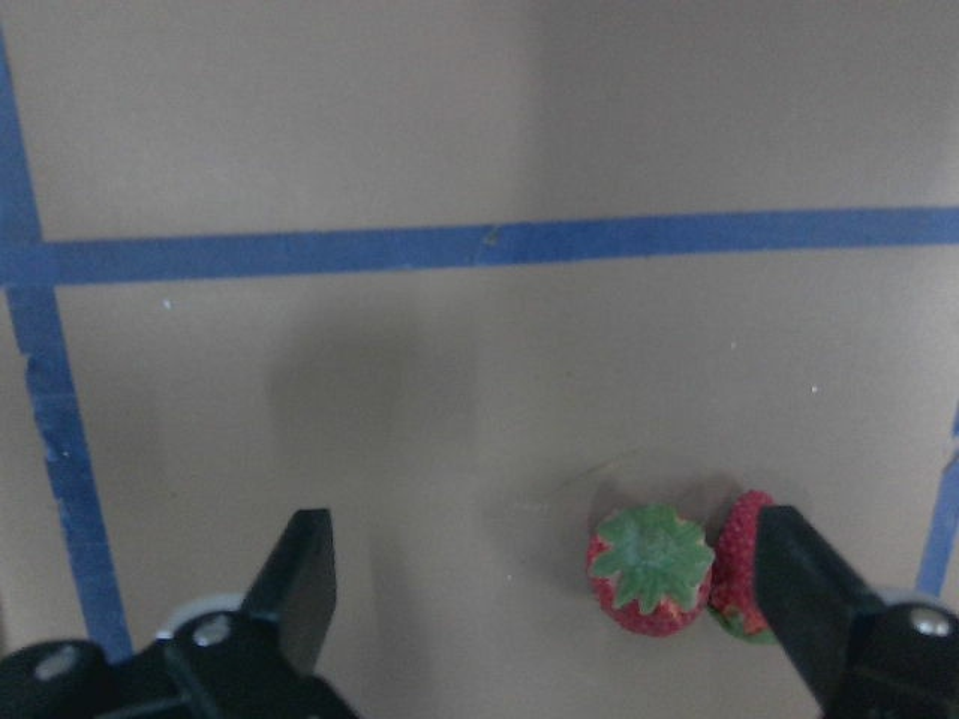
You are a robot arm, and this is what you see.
Which way is the strawberry seen at <648, 557> from the hand, and how far along each of the hand's axes? 26 millimeters right, 11 millimeters down and 7 millimeters forward
